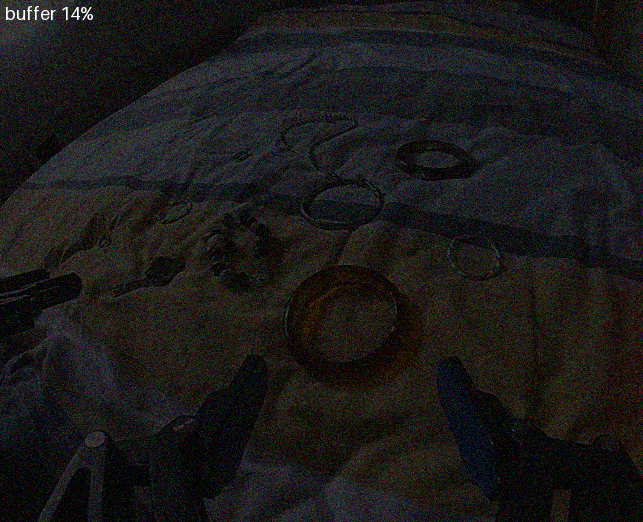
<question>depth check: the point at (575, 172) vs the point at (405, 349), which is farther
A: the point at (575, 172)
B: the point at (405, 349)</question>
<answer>A</answer>
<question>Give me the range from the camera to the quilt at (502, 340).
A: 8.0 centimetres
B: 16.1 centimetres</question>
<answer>B</answer>
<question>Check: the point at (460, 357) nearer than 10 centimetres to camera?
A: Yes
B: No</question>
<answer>B</answer>
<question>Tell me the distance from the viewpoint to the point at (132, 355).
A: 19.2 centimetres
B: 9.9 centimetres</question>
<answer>A</answer>
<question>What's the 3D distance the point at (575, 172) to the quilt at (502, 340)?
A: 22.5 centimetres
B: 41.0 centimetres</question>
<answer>A</answer>
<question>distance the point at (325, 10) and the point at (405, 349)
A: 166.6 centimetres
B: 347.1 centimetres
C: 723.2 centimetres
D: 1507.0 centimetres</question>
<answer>A</answer>
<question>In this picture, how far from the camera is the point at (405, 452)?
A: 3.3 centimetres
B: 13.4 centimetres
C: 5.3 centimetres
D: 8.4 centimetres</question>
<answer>B</answer>
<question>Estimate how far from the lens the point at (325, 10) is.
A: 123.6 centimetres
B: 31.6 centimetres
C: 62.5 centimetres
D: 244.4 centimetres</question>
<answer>A</answer>
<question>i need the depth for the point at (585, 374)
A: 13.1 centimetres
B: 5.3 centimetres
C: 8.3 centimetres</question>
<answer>A</answer>
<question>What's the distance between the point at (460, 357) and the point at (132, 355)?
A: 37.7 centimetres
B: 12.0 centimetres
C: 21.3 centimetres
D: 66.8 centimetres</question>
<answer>C</answer>
